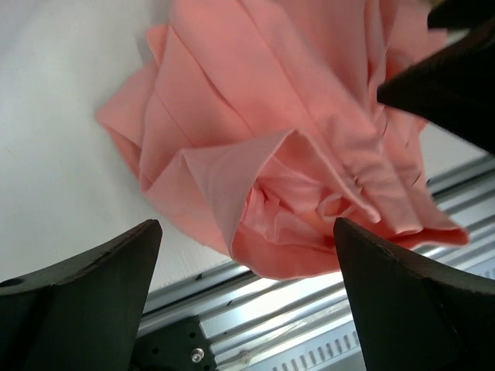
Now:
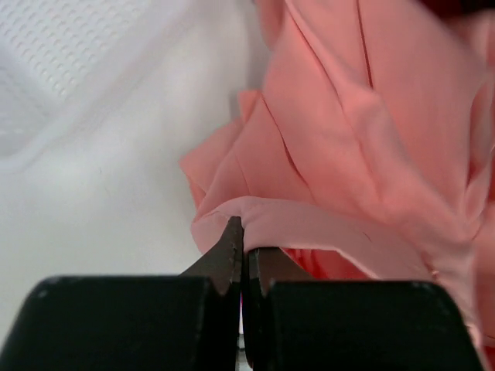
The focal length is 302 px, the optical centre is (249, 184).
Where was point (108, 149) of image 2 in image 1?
[6, 109]
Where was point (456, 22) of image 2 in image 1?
out of view
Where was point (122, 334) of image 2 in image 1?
on the gripper
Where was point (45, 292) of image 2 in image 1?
on the gripper
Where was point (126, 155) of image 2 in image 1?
[30, 113]
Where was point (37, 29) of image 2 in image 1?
out of view
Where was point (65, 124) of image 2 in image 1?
out of view
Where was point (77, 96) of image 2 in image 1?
out of view
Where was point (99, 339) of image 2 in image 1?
on the gripper
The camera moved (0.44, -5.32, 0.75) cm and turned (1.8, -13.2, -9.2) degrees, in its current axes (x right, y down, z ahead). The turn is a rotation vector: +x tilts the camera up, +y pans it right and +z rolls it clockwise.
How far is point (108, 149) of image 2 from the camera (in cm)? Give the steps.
Same point in image 1: (6, 109)
Lens distortion: small
Without the rotation = (6, 109) rotated by (-1.8, 13.2, 9.2) degrees = (117, 101)
Parallax in y = 101 - 149 = -48 px
Pixels from centre = 101 - 184 = -83 px
Depth = (focal length · move down - pixels from centre · move ahead) / parallax = (302 · (-5.32) - (-83) · 0.75) / (-48) = (-1606.64 - (-62.25)) / (-48) = -1544.39 / (-48) = 32.2 cm
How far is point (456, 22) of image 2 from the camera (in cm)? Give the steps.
Same point in image 1: out of view, so can't triangulate
Estimated depth ≈ 24.9 cm
